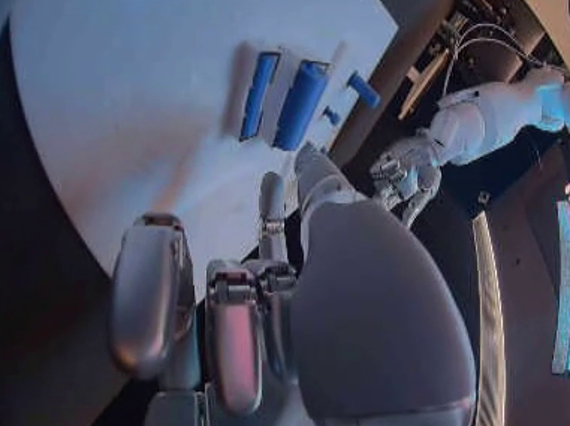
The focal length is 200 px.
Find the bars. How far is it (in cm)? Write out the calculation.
Position in the image: (301, 105)
Edges: (282, 148), (318, 63)
Size in the image = sqrt((318 - 282)^2 + (148 - 63)^2) = 92 px
Actual size ≈ 6.5 cm
Depth = focal length * actual size / size in the image = 200 * 6.5 / 92 = 14.1 cm
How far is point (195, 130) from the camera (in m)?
0.11
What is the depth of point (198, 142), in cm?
12.1
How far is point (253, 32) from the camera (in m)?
0.09
